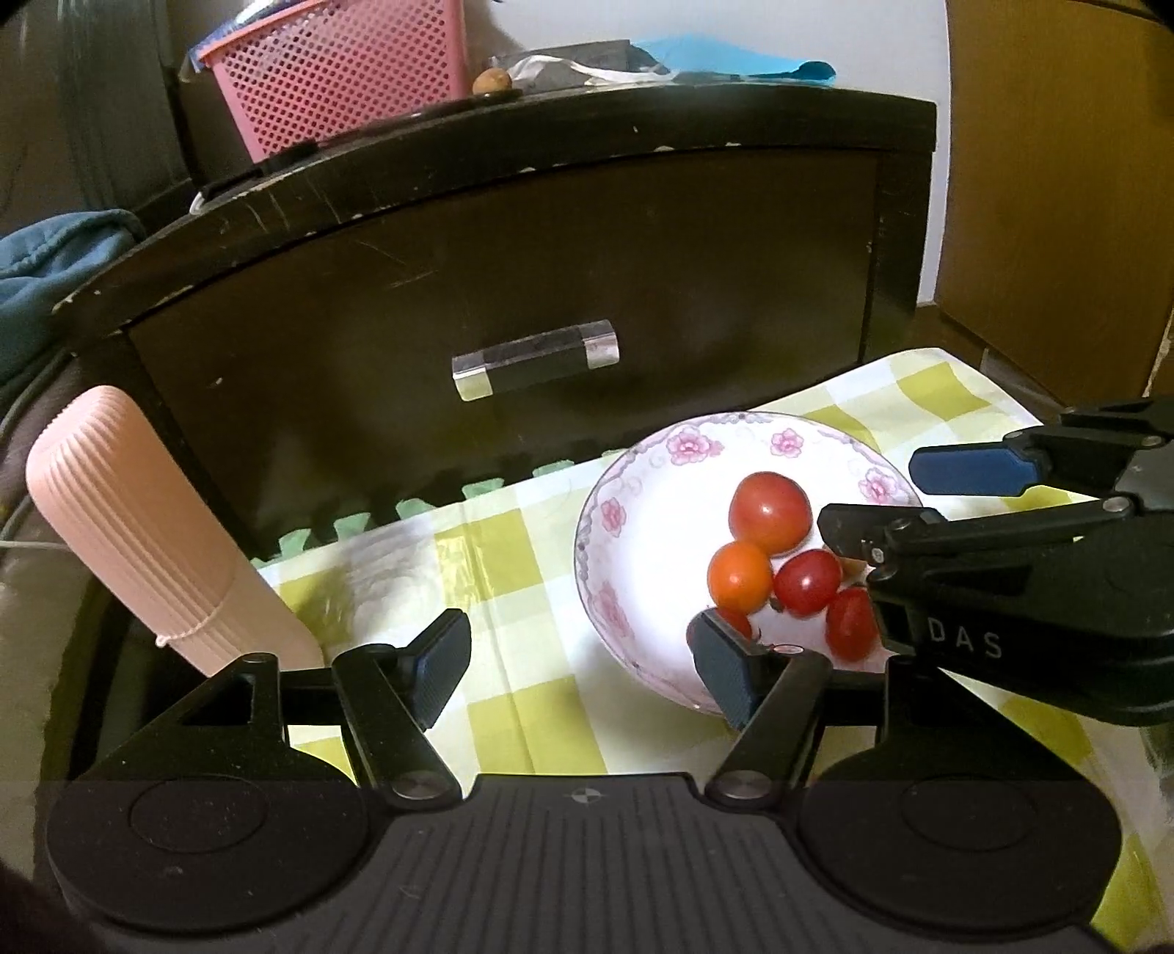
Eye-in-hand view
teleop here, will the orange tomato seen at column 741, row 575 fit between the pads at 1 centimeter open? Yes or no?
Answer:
no
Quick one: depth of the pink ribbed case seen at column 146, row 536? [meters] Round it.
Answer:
0.15 meters
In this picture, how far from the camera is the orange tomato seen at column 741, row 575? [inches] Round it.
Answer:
10 inches
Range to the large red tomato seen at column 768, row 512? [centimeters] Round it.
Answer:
25 centimeters
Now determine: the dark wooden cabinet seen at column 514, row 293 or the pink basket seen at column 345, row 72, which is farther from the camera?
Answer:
the pink basket
